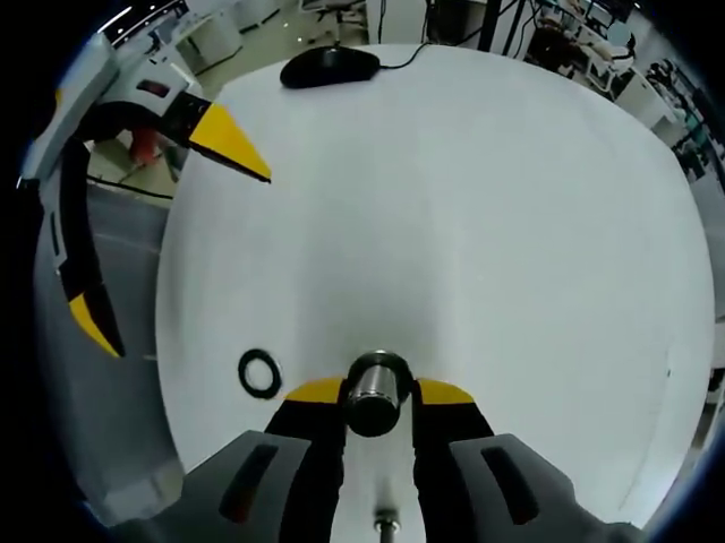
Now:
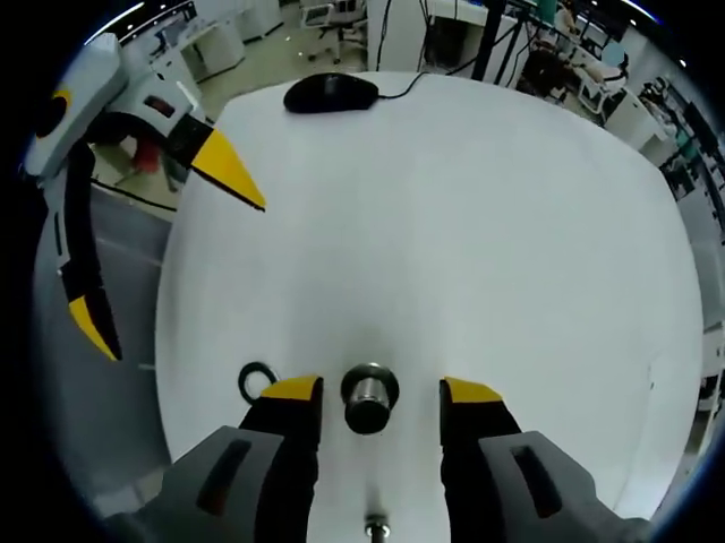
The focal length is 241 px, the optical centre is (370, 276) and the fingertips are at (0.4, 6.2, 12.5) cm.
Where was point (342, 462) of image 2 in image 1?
[355, 456]
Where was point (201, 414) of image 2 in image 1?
[206, 405]
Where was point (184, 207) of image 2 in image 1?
[182, 192]
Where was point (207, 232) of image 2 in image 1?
[207, 215]
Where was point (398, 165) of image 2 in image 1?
[404, 134]
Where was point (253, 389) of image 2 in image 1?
[255, 377]
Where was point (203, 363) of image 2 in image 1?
[204, 352]
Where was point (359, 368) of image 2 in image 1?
[366, 356]
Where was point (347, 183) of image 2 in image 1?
[351, 155]
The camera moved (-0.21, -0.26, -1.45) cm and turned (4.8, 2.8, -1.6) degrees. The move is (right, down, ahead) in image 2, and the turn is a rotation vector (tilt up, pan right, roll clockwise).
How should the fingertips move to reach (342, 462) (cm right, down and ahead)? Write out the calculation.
In image 1: (355, 456)
Lens distortion: too large to triangulate
Depth ≈ 13.2 cm
Right of the camera ≈ -2.0 cm
Down from the camera ≈ 13.1 cm
From the fingertips = (right, down, depth) - fingertips = (-2.0, 13.1, 13.2) - (0.4, 6.2, 12.5) = (-2.4, 6.9, 0.7) cm
Between the fingers? no
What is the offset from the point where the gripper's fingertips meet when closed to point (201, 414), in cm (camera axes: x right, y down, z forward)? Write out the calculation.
In image 1: (206, 405)
Lens distortion: too large to triangulate
Depth ≈ 14.0 cm
Right of the camera ≈ -14.3 cm
Down from the camera ≈ 11.7 cm
From the fingertips = (right, down, depth) - fingertips = (-14.3, 11.7, 14.0) - (0.4, 6.2, 12.5) = (-14.7, 5.5, 1.5) cm
Between the fingers? no
